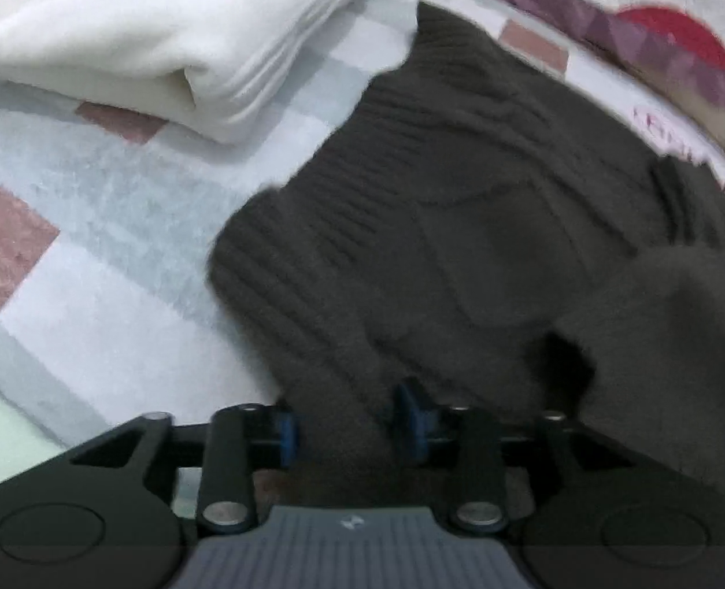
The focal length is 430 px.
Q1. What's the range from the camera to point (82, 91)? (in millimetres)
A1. I'd estimate 184 mm.

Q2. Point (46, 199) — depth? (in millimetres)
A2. About 183 mm.

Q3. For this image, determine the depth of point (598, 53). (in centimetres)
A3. The camera is 37 cm from point (598, 53).

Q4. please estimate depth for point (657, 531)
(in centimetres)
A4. Around 5 cm.

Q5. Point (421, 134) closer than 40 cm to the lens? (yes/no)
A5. Yes.

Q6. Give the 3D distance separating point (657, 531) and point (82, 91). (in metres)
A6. 0.29 m

